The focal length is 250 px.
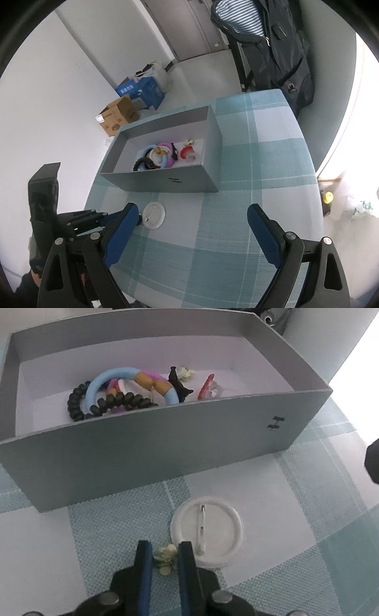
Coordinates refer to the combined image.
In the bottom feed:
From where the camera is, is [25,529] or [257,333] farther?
[257,333]

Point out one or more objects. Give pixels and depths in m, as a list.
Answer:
- round white pin badge [209, 529]: 0.134 m
- open grey rectangular cardboard box [162, 456]: 0.122 m
- small pale yellow-green flower-shaped trinket [165, 558]: 0.117 m

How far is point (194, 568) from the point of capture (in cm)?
9.2

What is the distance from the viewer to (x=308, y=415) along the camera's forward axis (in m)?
0.149

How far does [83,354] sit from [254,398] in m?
0.116

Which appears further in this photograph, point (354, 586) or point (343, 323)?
point (343, 323)

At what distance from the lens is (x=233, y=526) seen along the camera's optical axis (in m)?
0.139

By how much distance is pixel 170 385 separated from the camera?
0.522 ft

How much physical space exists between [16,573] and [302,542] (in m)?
0.169

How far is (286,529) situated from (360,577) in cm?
7.6

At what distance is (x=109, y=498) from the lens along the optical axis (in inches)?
5.21

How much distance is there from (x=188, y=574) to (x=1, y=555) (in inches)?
3.95

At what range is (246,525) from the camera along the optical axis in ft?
0.466

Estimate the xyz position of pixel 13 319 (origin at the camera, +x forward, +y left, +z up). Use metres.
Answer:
(0.931, 0.898, 0.806)

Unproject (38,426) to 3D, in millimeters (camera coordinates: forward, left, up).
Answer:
(145, 100, 27)

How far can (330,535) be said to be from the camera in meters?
0.151

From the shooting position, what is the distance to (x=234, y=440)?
0.137 metres

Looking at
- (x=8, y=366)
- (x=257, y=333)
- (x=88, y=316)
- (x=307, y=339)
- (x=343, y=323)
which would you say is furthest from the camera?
(x=307, y=339)
